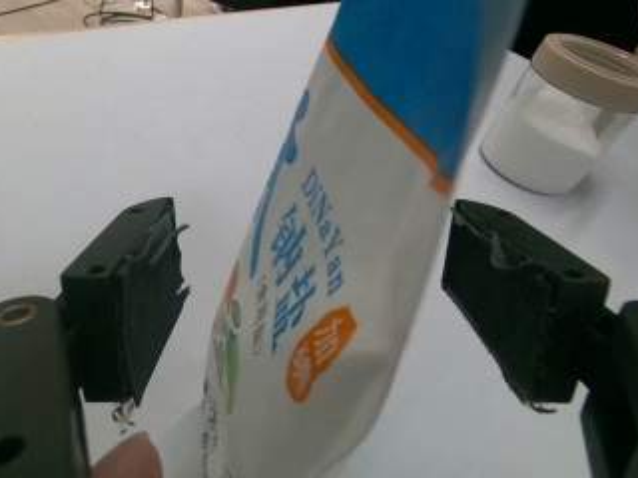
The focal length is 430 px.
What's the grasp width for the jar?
7.5cm.
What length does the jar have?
11.5cm.
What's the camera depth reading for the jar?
27.3cm.
